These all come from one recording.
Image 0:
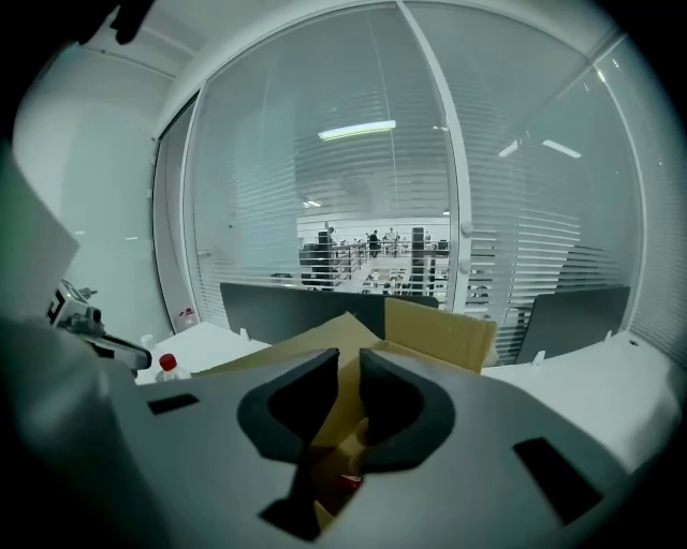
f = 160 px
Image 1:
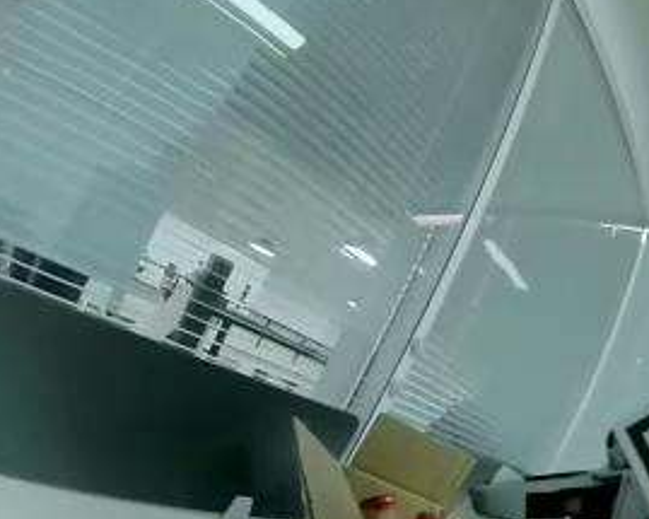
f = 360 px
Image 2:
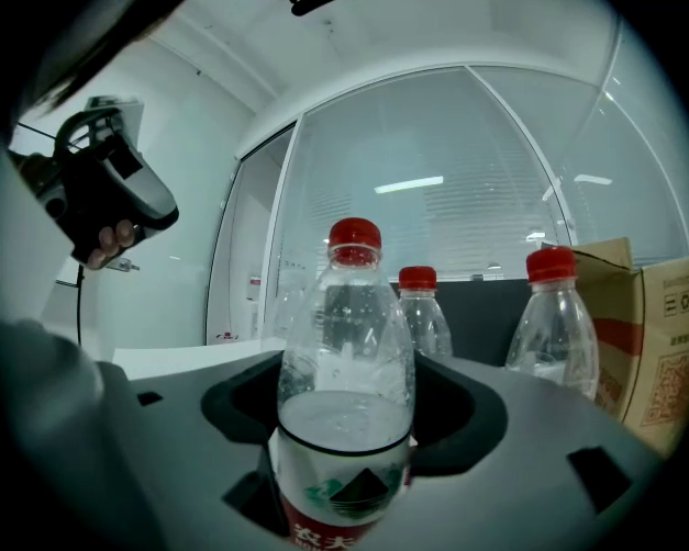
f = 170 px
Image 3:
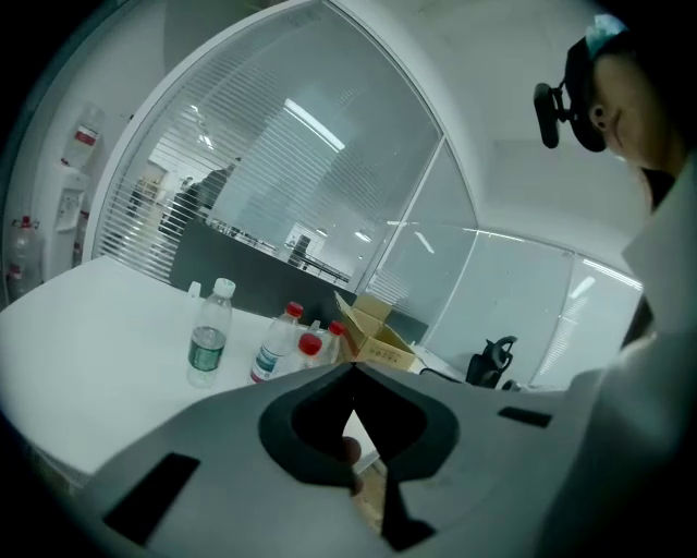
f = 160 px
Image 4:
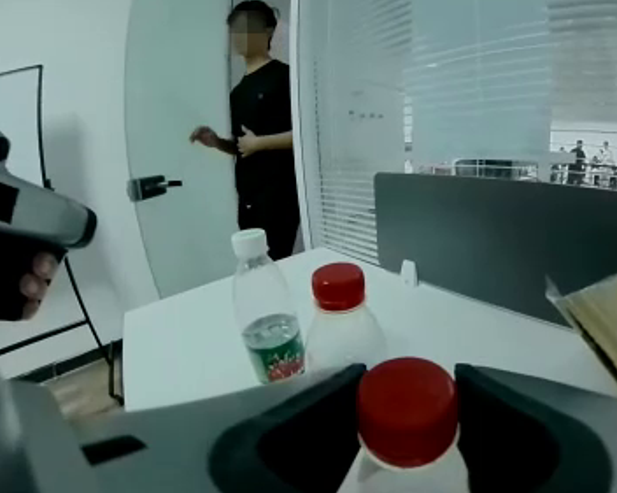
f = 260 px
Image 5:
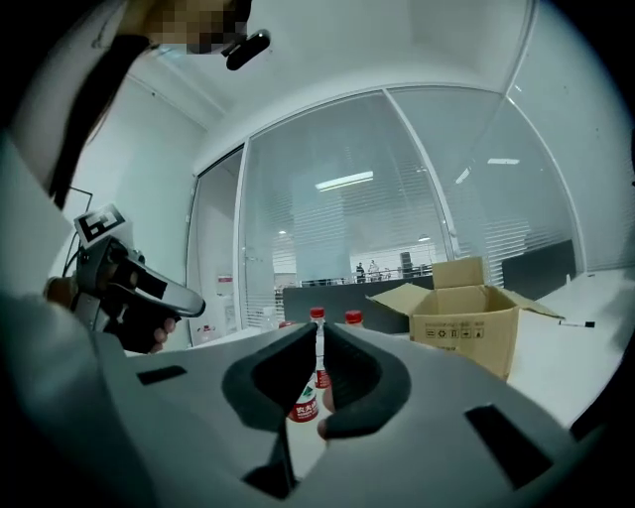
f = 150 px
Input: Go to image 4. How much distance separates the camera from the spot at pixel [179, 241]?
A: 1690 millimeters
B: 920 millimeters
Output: A
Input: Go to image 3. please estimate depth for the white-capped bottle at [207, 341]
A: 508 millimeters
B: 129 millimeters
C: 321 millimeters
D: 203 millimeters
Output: D
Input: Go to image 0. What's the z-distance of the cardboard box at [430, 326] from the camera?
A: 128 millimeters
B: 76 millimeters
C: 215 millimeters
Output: C
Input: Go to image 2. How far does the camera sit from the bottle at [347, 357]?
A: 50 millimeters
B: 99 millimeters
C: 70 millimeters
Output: C
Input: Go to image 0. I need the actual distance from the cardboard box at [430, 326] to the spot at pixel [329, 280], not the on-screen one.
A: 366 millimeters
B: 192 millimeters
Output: A
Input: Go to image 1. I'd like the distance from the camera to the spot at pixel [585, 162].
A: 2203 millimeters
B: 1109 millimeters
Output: B
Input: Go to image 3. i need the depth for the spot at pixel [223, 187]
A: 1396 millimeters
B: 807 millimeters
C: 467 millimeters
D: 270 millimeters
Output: C
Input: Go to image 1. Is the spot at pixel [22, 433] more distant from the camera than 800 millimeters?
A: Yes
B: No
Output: B
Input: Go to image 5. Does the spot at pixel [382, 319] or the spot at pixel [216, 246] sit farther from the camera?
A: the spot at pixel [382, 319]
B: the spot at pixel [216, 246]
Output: B
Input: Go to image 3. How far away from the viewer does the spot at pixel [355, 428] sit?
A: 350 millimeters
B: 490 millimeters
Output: A
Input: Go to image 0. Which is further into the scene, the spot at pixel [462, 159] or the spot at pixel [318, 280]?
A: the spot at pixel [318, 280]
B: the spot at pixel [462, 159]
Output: A
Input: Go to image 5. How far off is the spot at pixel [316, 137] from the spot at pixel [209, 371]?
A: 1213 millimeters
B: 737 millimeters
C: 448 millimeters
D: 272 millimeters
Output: A
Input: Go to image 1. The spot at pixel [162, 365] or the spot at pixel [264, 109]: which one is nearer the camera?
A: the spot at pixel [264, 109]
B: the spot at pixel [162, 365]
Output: B
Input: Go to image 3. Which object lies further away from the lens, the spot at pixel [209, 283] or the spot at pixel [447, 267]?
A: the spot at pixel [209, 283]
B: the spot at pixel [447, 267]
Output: B
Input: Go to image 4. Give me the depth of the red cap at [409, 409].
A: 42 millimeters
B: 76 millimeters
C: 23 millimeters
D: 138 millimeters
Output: B
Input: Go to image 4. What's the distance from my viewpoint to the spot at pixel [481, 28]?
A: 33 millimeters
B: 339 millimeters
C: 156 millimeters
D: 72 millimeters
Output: B
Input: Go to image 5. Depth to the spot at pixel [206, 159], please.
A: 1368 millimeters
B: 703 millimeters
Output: A
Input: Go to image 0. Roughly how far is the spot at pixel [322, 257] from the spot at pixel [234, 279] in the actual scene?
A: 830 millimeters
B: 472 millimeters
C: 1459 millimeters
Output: B
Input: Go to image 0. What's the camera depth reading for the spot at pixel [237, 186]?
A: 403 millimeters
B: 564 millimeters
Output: B
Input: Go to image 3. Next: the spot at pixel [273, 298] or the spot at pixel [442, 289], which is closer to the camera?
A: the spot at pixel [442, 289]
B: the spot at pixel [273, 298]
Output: B
